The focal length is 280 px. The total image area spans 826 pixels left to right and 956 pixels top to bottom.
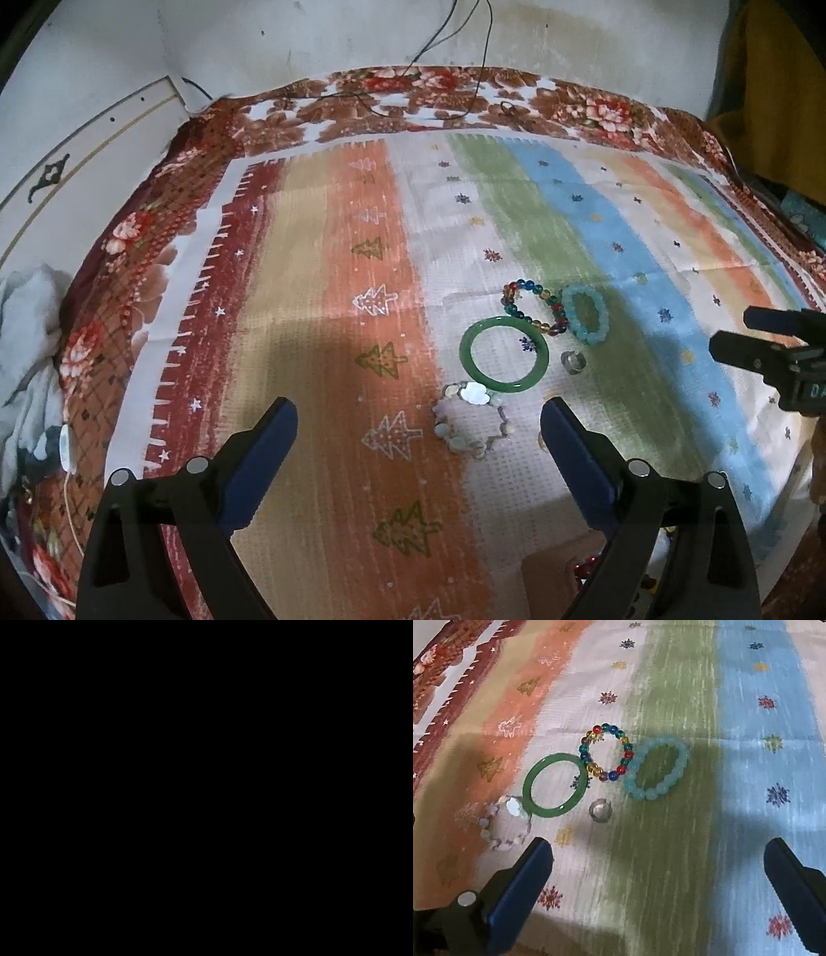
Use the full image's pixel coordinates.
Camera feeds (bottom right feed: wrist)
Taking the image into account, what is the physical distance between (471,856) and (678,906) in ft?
0.707

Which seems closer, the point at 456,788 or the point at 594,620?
the point at 456,788

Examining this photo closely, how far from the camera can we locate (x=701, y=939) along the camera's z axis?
7.27 inches

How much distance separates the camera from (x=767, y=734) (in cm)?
25.2

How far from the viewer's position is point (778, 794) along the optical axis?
0.729 feet

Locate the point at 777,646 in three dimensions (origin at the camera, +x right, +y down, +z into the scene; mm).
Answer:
(222, -203, 309)

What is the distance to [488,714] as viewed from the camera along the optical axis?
37.3 cm

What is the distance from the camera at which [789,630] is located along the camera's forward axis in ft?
1.053

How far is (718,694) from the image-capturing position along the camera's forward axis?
0.957 ft

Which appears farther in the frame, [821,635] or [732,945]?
[821,635]

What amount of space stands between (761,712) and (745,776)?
0.279 ft

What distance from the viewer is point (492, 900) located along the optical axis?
2.99 inches

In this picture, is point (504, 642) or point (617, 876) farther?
point (504, 642)

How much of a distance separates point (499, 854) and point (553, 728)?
6.32 inches

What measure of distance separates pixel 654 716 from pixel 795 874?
0.810 feet

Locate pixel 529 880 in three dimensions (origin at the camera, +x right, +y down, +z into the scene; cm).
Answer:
(-3.5, 3.5, 9.7)

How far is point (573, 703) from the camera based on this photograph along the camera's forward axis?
33.7cm

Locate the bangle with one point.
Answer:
[555, 787]
